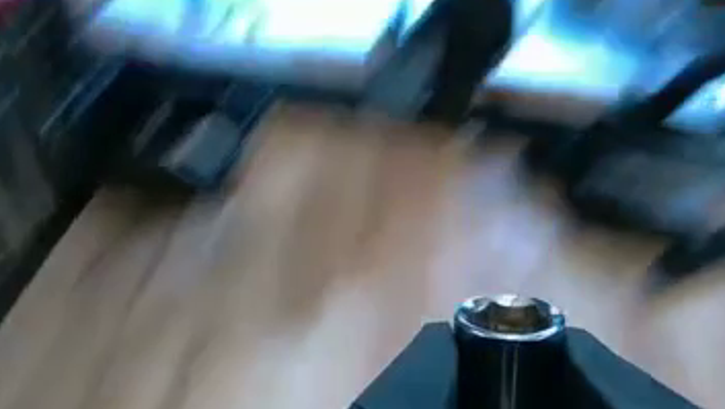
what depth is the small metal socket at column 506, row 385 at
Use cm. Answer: 9.3 centimetres
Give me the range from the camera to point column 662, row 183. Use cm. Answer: 58.5 centimetres
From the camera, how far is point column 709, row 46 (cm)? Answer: 59.8 centimetres
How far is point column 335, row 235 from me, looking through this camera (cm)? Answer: 53.7 centimetres
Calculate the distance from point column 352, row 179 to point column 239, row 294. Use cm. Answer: 16.5 centimetres
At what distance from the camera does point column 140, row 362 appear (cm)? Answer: 43.0 centimetres
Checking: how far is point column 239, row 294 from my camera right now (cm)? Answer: 48.0 centimetres
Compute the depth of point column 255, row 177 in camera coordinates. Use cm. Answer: 58.7 centimetres
